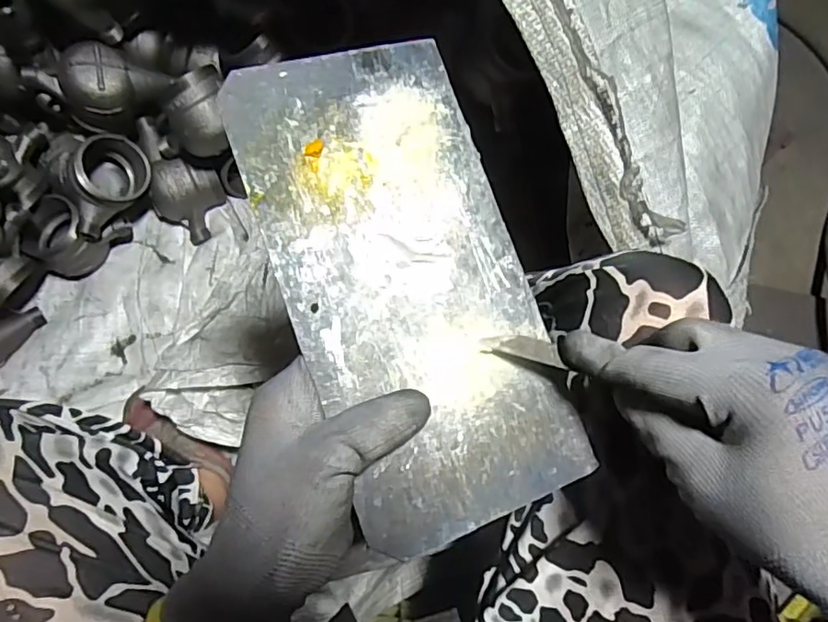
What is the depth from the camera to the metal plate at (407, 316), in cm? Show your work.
Opposite edges: (329, 55), (489, 523)
Physical span across the line of sight ~ 23.7 cm
Span in the image = sqrt((489 - 329)**2 + (523 - 55)**2) = 495 px
Focal length ~ 580 px
Depth = focal length * physical span / span in the image = 580 * 23.7 / 495 = 27.8 cm
